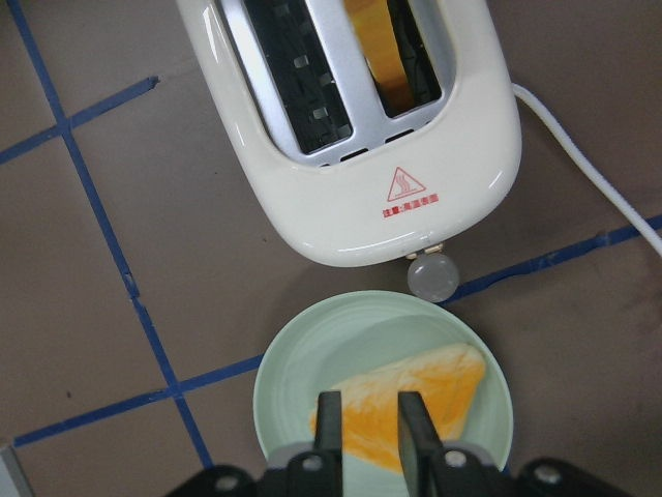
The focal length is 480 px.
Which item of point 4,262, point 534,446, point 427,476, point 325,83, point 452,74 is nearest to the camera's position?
point 427,476

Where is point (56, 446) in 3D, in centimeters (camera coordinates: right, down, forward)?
(-26.0, 18.6, 44.0)

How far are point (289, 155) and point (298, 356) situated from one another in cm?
20.6

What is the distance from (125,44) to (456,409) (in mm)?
381

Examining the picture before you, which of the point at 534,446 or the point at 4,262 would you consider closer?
the point at 534,446

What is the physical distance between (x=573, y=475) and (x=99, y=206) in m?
0.402

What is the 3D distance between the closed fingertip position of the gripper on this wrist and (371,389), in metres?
0.191

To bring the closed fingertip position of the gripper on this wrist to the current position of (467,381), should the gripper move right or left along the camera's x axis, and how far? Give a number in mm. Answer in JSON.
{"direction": "right", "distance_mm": 80}

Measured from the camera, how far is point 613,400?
1.165ft

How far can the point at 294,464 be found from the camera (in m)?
0.112

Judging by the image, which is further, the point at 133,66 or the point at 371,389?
the point at 133,66

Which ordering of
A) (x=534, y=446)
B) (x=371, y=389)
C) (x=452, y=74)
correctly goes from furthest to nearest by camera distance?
(x=534, y=446) → (x=371, y=389) → (x=452, y=74)

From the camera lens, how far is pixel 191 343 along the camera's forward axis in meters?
0.406

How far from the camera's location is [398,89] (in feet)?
0.716

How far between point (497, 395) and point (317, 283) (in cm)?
15.9

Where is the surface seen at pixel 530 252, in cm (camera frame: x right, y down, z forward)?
(14.2, 0.5, 35.2)

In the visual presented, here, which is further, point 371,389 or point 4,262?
point 4,262

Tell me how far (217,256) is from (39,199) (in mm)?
169

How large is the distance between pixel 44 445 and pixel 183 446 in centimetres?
14.0

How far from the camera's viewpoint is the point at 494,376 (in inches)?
13.79

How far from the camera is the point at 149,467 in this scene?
0.427 meters

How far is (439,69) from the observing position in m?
0.204

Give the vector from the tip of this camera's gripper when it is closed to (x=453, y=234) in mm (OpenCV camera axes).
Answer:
(42, -65, 57)

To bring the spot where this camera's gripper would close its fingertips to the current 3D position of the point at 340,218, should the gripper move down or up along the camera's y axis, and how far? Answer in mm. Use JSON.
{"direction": "up", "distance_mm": 72}

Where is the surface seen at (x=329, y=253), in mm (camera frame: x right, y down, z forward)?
(-3, 4, 222)

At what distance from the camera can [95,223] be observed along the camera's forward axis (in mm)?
408

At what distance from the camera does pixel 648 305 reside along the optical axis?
0.344m
